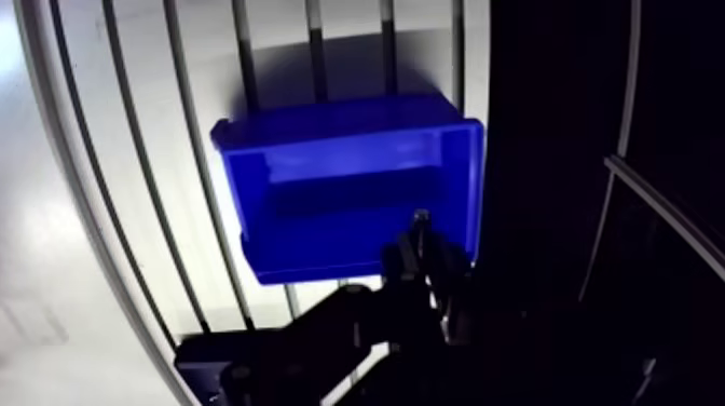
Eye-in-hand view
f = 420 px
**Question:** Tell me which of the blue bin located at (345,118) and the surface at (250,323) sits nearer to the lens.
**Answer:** The blue bin located at (345,118)

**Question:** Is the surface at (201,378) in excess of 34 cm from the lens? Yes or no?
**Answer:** Yes

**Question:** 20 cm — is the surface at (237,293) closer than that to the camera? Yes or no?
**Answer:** No

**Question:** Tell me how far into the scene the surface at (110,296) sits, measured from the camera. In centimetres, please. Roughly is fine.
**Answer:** ~36 cm

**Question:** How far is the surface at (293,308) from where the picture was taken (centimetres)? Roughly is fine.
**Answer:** ~40 cm

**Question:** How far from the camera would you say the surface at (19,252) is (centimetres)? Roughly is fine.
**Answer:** ~33 cm

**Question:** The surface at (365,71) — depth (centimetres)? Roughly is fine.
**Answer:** ~28 cm

